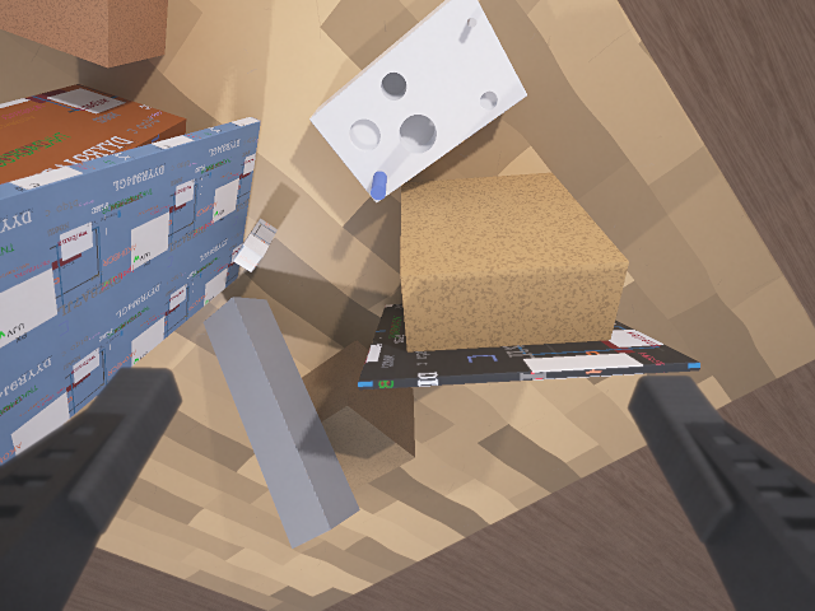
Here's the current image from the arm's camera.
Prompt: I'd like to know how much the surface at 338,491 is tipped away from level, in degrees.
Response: 90

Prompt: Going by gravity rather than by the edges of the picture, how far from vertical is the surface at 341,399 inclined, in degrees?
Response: 0

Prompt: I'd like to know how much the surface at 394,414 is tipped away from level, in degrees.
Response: 90

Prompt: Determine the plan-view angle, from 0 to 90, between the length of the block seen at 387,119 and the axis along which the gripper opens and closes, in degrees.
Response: 37

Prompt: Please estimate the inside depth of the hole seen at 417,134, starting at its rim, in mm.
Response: 21

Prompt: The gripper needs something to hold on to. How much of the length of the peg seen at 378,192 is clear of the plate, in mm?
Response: 31

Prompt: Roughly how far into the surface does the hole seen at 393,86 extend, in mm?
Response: 21

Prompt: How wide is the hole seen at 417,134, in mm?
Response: 27

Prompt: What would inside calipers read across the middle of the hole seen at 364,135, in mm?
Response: 22

